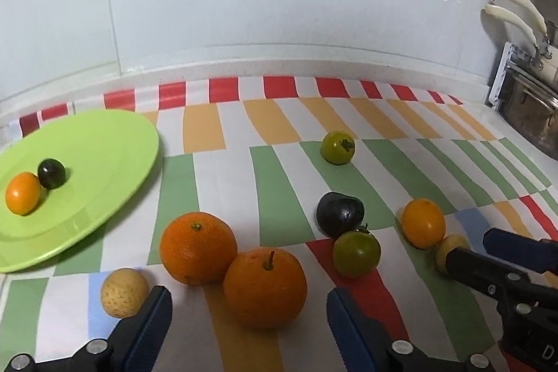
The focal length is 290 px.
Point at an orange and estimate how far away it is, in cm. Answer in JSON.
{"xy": [196, 245], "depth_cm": 13.7}
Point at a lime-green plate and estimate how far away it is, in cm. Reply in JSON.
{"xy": [106, 150], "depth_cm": 24.2}
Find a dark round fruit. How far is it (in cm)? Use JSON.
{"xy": [52, 173], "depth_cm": 19.9}
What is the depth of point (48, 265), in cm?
15.9
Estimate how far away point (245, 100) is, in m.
0.328
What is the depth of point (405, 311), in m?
0.140
